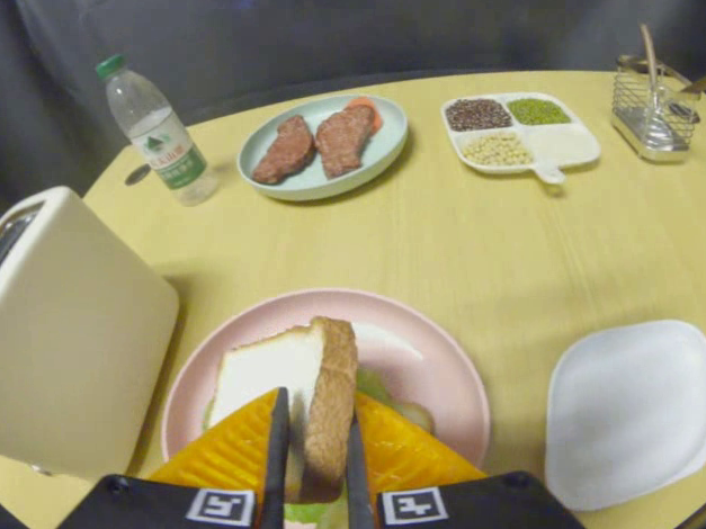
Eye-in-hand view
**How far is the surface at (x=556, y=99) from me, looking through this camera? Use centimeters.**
~36.9 centimeters

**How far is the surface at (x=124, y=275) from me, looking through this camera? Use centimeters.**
~23.1 centimeters

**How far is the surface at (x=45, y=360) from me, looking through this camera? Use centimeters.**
~15.4 centimeters

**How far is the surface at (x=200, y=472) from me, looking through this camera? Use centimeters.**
~8.1 centimeters

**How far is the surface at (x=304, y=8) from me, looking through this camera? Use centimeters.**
~45.2 centimeters

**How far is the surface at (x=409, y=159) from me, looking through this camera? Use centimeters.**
~37.3 centimeters

